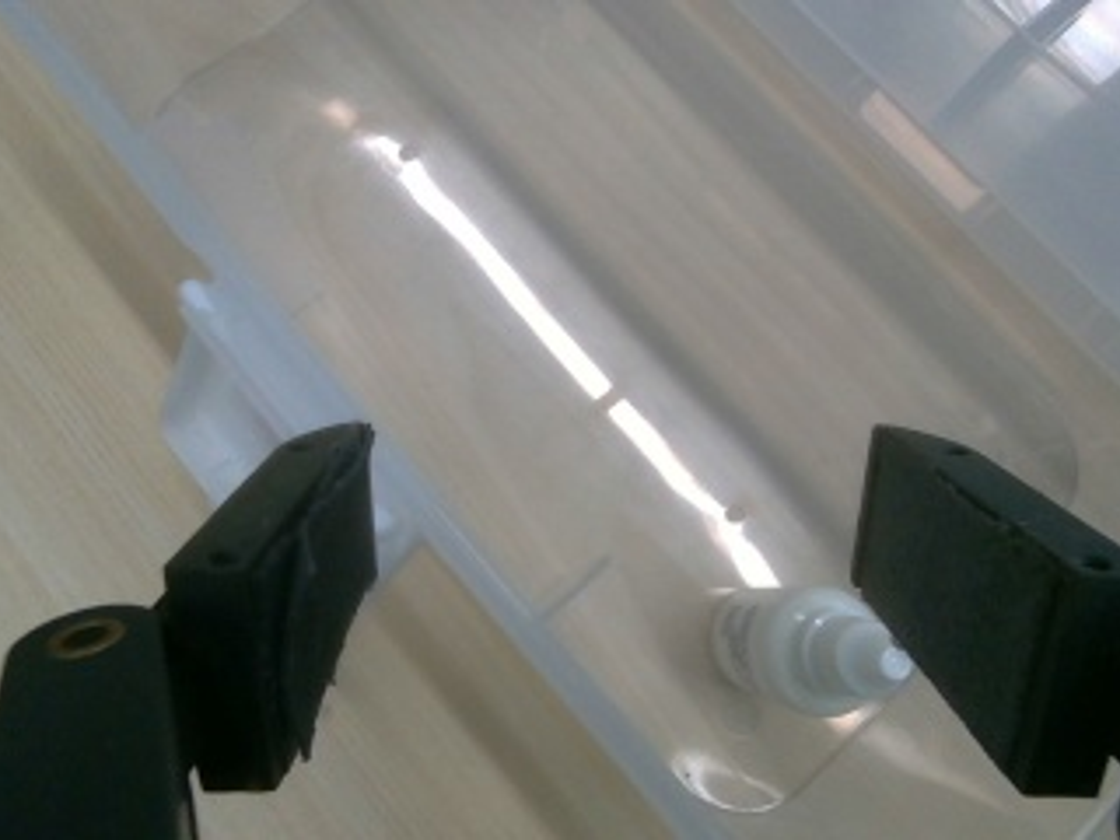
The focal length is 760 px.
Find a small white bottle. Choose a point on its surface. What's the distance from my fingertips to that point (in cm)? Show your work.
Where the fingertips would meet: pixel (604, 464), depth ≈ 11.2 cm
Small white bottle: pixel (806, 649), depth ≈ 18.1 cm
Ahead = object depth - fingertip depth = 18.1 - 11.2 = 6.9 cm
Right of the fingertips ≈ 5.4 cm
Down from the fingertips ≈ 4.8 cm
Straight-line distance = sqrt(ahead^2 + right^2 + down^2) = sqrt(6.9^2 + 5.4^2 + 4.8^2) = 10.0 cm
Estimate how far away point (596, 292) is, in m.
0.25
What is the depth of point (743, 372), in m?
0.25
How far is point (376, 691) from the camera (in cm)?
22.3
